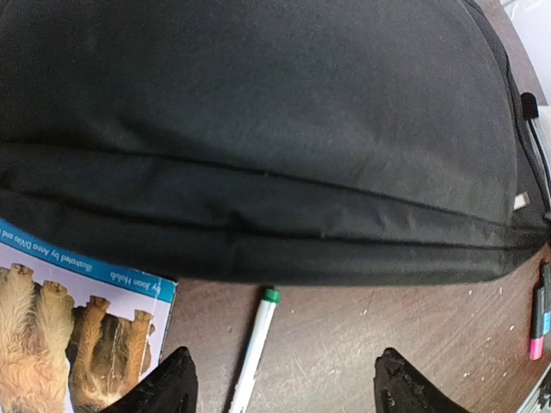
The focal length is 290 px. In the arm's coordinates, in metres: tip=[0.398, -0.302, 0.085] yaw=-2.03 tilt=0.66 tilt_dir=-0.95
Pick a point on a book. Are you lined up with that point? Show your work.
Book: pixel (84, 320)
Spot straight below the gripper: (243, 322)
Offset right in the image ≈ -0.092 m
Offset up in the image ≈ 0.000 m
Image right, in the arm's axes = (cos(yaw), sin(yaw)) = (cos(-2.03), sin(-2.03)) = (-0.443, -0.896)
Image up, in the arm's axes = (-sin(yaw), cos(yaw)) = (0.896, -0.443)
Move = offset right × image right + offset up × image up = -0.092 × (-0.443, -0.896) + 0.000 × (0.896, -0.443) = (0.041, 0.082) m
New position = tip + move = (0.398, -0.302) + (0.041, 0.082) = (0.439, -0.220) m
Length of the move = √(0.041² + 0.082²) = 0.092 m
Lined up (within 0.02 m)? 0.092 ≥ 0.02, so no
